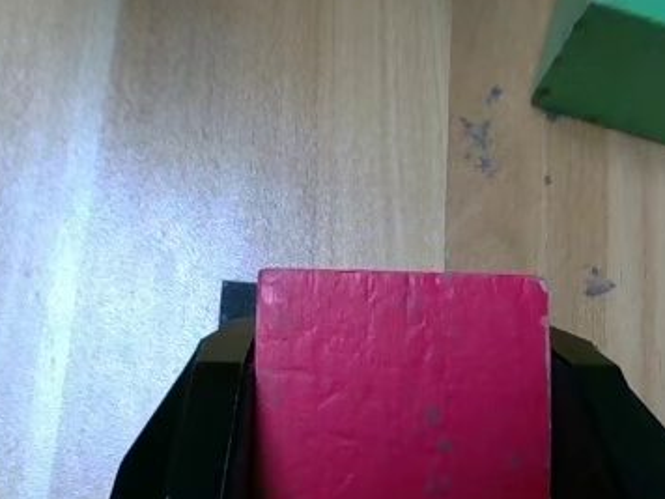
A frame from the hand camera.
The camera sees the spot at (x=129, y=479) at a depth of 0.09 meters.
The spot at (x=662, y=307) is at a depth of 0.17 meters.
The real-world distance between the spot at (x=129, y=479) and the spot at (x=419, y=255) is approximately 0.10 meters.
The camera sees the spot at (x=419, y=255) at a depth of 0.17 meters.
